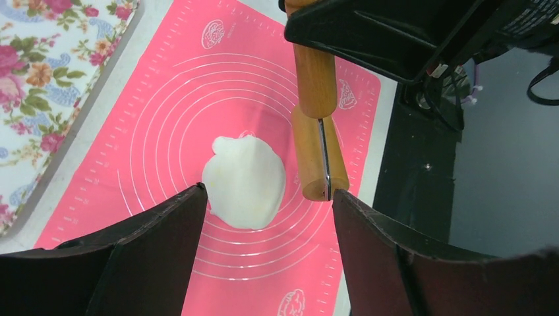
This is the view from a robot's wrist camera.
Would the dough need a longer hook than the wooden rolling pin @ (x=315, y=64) to pull it in to the camera? Format: JSON
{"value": "yes"}
In the OpenGL convention, where the camera looks down the negative z axis, which object has a z value nearer to zero, the dough or the wooden rolling pin? Format: JSON
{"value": "the wooden rolling pin"}
Is the strip of image to the left of the floral tray @ (x=60, y=34) wider than the strip to its right? Format: JSON
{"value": "no"}
